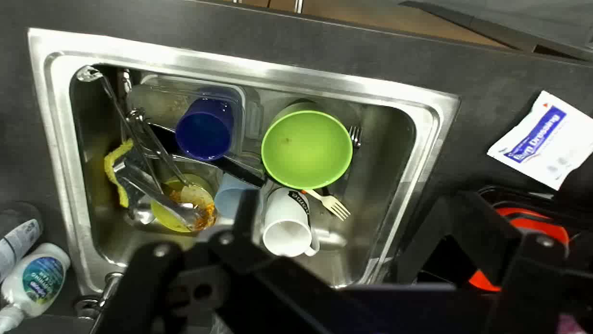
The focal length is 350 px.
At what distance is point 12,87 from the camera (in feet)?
1.487

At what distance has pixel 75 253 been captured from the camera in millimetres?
602

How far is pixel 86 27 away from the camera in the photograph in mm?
417

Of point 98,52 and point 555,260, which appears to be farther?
point 98,52

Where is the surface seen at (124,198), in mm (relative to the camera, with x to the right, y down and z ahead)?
(-308, 56, 631)

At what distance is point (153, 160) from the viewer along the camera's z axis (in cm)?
61.9

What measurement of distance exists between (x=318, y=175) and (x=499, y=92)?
0.289 meters

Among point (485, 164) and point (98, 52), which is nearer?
point (98, 52)

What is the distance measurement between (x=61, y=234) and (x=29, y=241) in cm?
4.9

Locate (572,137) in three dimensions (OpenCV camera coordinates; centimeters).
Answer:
(38.5, -4.1, 49.7)

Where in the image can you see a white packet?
[549, 140]

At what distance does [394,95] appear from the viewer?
45.7cm

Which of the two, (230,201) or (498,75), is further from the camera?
(230,201)

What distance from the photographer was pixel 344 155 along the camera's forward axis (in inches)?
22.40

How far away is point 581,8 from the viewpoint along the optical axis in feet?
4.052

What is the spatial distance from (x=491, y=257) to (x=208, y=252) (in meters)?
0.102

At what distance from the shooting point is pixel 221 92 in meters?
0.563

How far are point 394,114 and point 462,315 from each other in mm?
497
